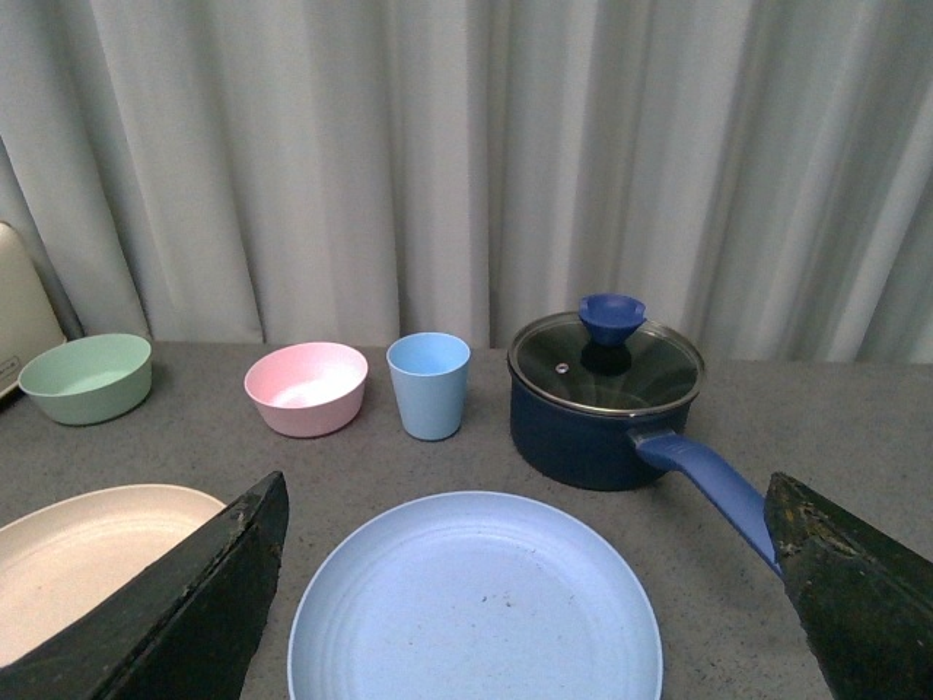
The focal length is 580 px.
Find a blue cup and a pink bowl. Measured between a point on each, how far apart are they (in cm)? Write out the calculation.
Blue cup: at (426, 397), depth: about 52.7 cm
Pink bowl: at (306, 387), depth: about 62.5 cm
Offset in the image plane: about 13.6 cm
Depth offset = 62.5 - 52.7 = 9.8 cm
Distance = sqrt(offset in the image plane^2 + depth offset^2) = sqrt(13.6^2 + 9.8^2) = 16.8 cm
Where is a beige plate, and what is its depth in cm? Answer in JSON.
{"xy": [79, 547], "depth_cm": 43.4}
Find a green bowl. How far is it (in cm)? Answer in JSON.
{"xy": [108, 360], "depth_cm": 64.7}
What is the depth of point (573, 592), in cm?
40.6
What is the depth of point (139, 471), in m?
0.524
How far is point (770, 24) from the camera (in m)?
0.559
